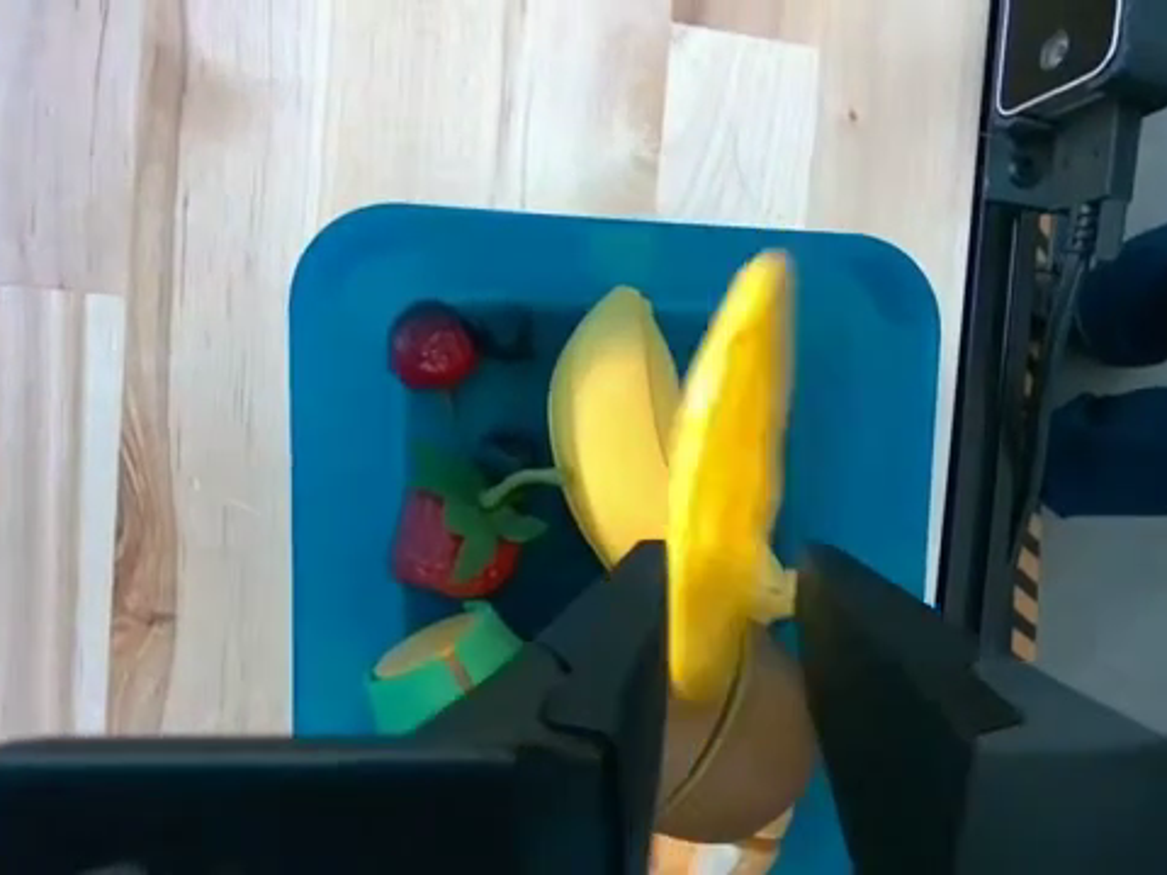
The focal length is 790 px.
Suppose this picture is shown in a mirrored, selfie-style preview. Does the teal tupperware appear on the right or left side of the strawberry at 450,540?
left
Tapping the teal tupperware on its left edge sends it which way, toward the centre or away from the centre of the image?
away from the centre
